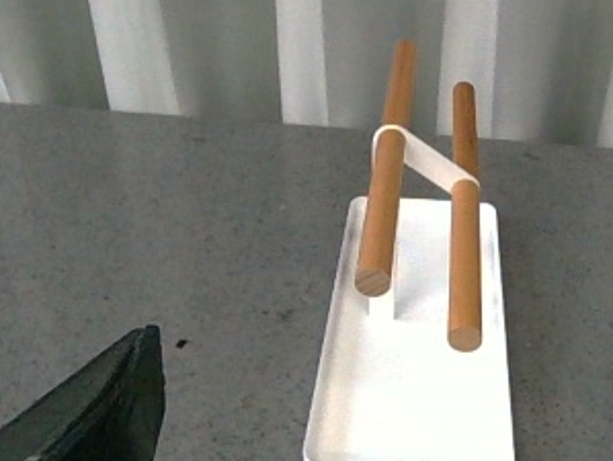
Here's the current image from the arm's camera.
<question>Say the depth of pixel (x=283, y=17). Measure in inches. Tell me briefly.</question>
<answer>27 inches.</answer>
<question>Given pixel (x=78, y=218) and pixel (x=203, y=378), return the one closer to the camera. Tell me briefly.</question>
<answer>Pixel (x=203, y=378) is nearer the lens.</answer>
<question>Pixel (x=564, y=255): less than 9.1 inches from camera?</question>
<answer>no</answer>
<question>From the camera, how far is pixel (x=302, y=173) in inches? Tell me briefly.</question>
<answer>Around 26 inches.</answer>
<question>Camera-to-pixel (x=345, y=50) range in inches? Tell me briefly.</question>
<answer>Somewhere near 27 inches.</answer>
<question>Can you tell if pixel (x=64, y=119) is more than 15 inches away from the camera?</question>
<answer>yes</answer>
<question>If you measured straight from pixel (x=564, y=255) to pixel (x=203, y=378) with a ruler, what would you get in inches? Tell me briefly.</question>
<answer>It's about 10 inches.</answer>
